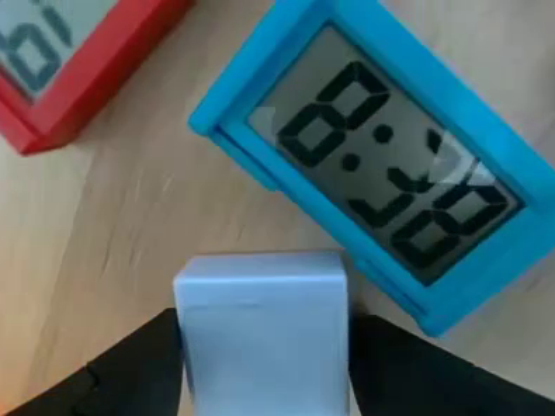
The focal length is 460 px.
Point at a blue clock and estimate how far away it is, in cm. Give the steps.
Location: (392, 184)
Edge pixels: (251, 34), (522, 273)
Size in pixels = √((522 - 251)² + (273 - 34)²) = 361 px
Real size ≈ 5.7 cm
Distance = focal length × real size / size in pixels = 460 × 5.7 / 361 = 7.3 cm
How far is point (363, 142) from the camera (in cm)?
7.2
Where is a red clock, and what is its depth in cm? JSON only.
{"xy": [35, 58], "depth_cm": 7.7}
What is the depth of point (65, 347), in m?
0.106
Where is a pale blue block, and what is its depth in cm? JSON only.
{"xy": [262, 367], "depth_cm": 8.8}
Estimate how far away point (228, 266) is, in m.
0.088
